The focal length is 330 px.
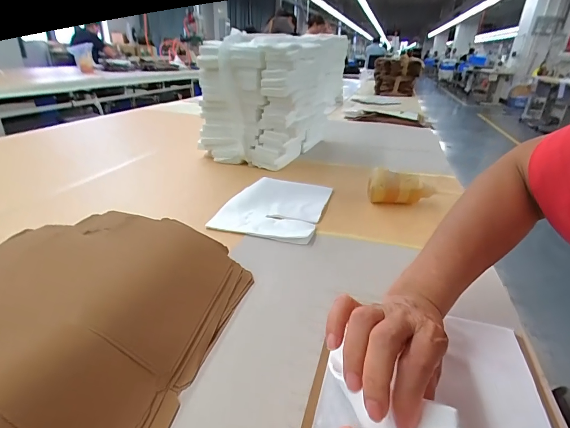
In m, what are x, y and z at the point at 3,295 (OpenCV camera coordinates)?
(-0.264, 0.076, 0.310)

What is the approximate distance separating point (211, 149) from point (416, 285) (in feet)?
2.178

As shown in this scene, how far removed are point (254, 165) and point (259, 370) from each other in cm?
57.4

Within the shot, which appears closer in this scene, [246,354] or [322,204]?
[246,354]

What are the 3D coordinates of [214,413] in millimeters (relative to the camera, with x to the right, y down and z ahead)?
(-59, 165, 275)

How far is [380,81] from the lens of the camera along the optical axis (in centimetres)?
219.7

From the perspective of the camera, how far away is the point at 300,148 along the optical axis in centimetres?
96.9

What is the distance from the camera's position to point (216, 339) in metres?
0.341

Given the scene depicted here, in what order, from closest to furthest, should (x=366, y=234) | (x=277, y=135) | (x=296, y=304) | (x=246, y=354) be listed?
(x=246, y=354) → (x=296, y=304) → (x=366, y=234) → (x=277, y=135)

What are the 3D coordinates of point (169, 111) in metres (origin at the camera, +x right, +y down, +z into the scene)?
(-0.491, -0.433, 1.403)

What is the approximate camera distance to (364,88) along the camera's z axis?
251.2cm

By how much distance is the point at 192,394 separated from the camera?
0.287 meters

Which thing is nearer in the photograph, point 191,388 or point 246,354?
point 191,388

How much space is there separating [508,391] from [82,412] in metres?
0.344

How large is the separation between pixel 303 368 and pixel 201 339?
107mm

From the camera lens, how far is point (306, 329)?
359 mm

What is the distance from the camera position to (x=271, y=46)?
70.4 centimetres

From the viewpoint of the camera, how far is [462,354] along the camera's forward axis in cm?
32.7

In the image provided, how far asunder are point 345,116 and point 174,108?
733mm

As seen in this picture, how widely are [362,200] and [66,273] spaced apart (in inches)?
19.44

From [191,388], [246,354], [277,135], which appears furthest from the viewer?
[277,135]

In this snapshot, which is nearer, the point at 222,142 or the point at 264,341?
the point at 264,341

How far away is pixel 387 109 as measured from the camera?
175.3cm
